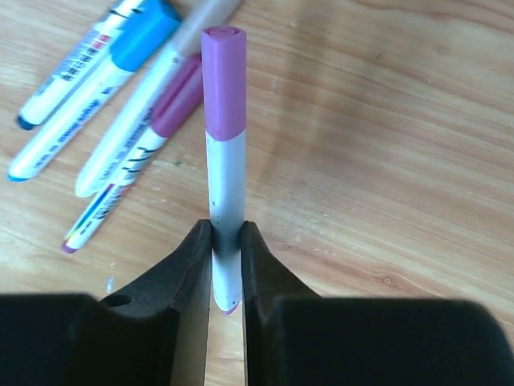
Q: Which one is farther, camera-wise: the beige cap at <218, 4> or the magenta cap at <223, 43>?
A: The beige cap.
Q: For my lab report, what is the width of the magenta cap at <223, 43>?
A: 1.2 cm.
Q: Estimate the distance that separates the blue cap at <153, 22> and the beige cap at <218, 4>.
A: 2.6 cm.
Q: Give me a length estimate for the magenta cap at <223, 43>.
A: 3.1 cm.
